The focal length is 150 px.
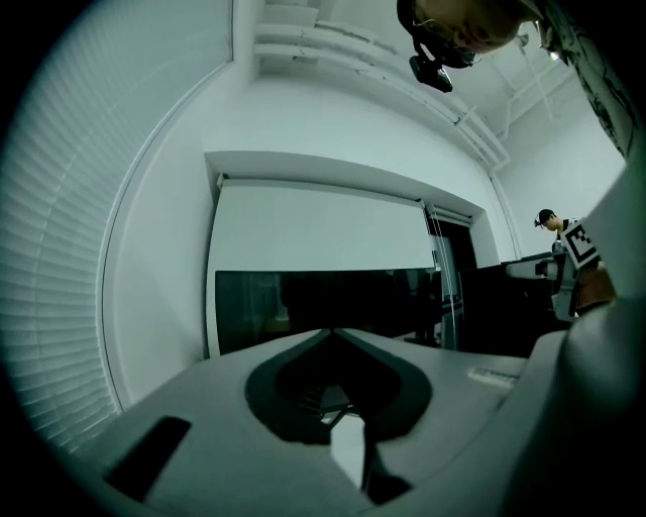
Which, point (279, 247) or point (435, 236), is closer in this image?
point (279, 247)

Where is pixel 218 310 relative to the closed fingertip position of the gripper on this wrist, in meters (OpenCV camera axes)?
(-0.229, 0.059, 0.158)

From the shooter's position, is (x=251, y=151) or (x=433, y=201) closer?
(x=251, y=151)

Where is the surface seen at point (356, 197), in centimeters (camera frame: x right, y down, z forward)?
(17.8, -33.6, 82.4)

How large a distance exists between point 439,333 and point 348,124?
1.166m

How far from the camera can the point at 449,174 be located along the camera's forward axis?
96.0 centimetres

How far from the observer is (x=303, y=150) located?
0.622 m

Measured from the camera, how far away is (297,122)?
0.677 m

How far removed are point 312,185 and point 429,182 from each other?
751 mm

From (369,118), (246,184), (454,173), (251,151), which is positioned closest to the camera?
(251,151)

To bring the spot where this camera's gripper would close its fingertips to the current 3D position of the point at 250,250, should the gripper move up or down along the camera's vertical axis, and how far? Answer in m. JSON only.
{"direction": "up", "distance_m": 0.078}

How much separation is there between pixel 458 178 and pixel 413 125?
0.651 metres

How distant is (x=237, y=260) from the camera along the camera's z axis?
1.964 feet

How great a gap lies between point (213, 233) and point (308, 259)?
0.450 meters

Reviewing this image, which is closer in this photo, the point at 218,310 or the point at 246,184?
the point at 218,310

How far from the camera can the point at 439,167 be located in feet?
3.073

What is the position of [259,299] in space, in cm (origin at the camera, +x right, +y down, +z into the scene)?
(-13.4, 8.8, 29.2)

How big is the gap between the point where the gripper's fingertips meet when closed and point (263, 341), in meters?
0.251

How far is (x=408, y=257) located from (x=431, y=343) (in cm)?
54.0

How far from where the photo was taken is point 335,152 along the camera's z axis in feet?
2.188

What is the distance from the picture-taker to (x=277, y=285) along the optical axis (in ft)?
0.996

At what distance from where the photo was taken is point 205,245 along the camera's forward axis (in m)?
0.639

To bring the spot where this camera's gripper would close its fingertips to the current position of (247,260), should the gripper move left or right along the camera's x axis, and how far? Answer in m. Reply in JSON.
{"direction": "left", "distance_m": 0.339}

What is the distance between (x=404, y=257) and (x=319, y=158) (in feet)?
2.271

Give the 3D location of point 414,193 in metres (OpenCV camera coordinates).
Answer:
(0.601, -0.428, 0.903)

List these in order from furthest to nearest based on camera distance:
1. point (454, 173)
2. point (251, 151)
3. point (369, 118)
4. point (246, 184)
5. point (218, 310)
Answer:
point (454, 173)
point (369, 118)
point (246, 184)
point (251, 151)
point (218, 310)

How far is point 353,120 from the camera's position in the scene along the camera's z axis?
2.651 ft
